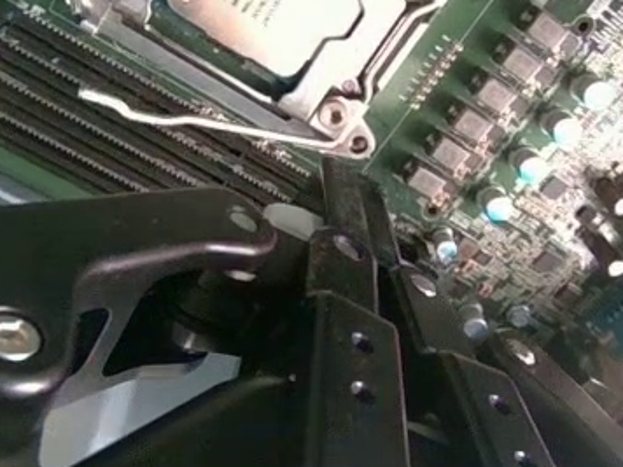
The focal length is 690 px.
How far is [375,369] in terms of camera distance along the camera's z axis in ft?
0.287

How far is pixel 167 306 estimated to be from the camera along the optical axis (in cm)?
10.6

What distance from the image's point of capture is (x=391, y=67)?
0.188 m

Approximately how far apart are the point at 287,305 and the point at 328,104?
0.094 meters

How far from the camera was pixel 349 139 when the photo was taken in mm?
203

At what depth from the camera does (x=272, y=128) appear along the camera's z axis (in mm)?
200

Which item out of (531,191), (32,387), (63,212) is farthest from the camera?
(531,191)

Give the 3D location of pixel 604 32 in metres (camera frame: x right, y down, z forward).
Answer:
(0.081, -0.055, 0.192)

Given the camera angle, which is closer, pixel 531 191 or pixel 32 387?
pixel 32 387

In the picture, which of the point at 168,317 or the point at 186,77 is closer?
the point at 168,317

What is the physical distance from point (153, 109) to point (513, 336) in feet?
0.394

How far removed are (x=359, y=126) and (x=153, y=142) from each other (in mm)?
60

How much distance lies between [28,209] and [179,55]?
10.8cm

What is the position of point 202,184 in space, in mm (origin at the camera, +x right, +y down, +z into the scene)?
(-33, -15, 206)

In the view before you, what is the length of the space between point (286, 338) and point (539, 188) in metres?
0.138

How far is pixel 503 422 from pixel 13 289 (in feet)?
0.201

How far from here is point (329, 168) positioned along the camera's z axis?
155 millimetres

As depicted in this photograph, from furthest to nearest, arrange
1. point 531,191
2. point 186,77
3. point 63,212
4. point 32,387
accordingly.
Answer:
point 531,191
point 186,77
point 63,212
point 32,387

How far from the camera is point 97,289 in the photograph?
86mm

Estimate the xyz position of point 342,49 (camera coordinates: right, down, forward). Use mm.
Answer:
(8, -49, 183)

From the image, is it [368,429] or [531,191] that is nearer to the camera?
[368,429]

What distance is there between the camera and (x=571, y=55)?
0.195 m

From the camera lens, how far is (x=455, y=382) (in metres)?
0.095
